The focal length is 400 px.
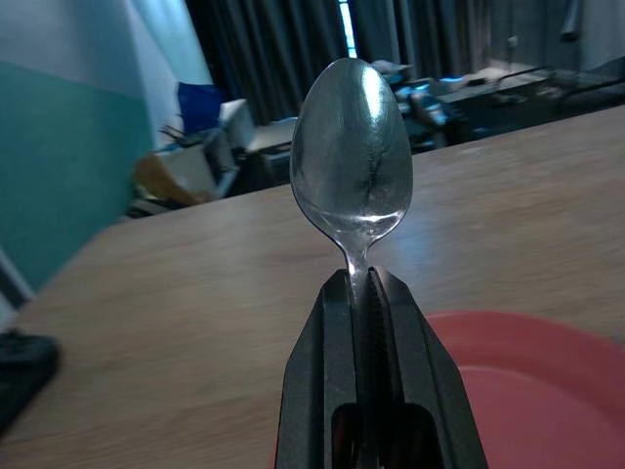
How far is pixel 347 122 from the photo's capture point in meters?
0.131

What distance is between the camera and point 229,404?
0.240 meters

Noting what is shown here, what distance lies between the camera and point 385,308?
8.1 cm

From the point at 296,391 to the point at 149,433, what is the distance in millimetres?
214

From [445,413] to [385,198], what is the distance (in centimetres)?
7.5

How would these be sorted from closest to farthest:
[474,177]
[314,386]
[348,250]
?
[314,386]
[348,250]
[474,177]

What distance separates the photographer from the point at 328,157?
13.1cm

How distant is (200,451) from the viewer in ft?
0.703

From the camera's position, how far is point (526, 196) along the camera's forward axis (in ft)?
1.205

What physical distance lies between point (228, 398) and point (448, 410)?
20.6 centimetres

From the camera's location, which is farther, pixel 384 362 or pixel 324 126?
pixel 324 126

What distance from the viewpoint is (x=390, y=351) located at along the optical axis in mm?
72

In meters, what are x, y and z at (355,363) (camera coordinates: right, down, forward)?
(0.008, 0.025, 0.074)

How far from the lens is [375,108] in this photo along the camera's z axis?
0.439ft

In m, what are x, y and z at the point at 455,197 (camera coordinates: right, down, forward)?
(0.145, -0.030, 0.401)

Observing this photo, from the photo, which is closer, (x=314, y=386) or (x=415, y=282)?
(x=314, y=386)

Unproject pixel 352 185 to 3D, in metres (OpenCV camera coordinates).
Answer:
(0.013, -0.014, 0.129)

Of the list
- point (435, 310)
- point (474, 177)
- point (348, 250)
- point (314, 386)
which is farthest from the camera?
point (474, 177)

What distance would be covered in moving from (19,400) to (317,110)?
1.026 ft

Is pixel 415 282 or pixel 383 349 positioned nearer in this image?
pixel 383 349

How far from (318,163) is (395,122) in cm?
3.1

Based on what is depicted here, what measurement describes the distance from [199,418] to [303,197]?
172 mm

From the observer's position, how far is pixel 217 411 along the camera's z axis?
0.237 m
